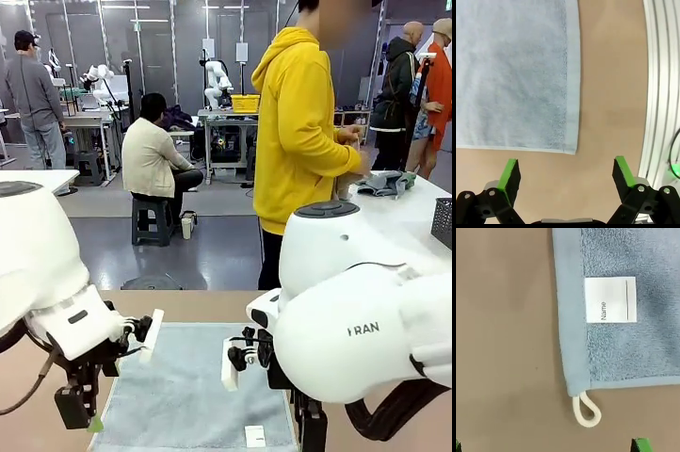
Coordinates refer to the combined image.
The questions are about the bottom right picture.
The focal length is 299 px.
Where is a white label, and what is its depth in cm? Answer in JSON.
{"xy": [610, 299], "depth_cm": 19.5}
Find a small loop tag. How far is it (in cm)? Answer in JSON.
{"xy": [585, 412], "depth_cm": 23.3}
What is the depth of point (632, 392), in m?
0.22
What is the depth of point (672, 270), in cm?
18.6
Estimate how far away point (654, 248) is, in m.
0.18
